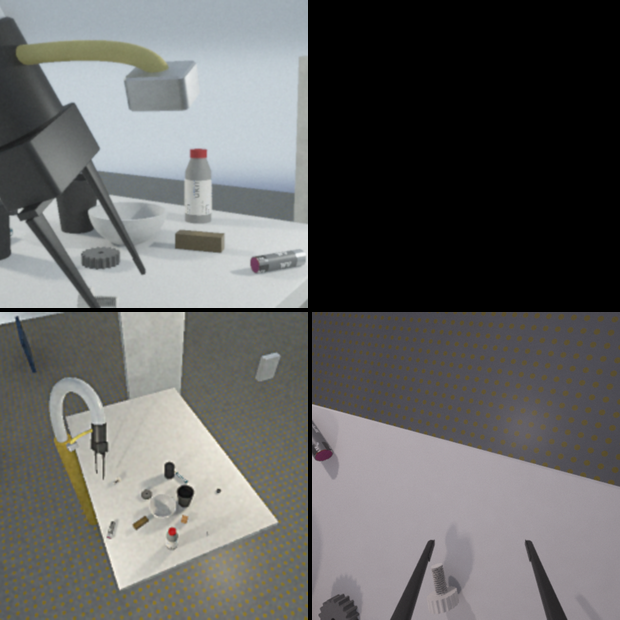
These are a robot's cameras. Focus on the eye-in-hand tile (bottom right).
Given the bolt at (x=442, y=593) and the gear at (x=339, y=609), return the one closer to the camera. The bolt
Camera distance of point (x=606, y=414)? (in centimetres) Approximately 91.5 cm
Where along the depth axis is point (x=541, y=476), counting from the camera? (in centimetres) Approximately 20.1 cm
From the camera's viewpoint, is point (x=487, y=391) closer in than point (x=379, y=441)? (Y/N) N
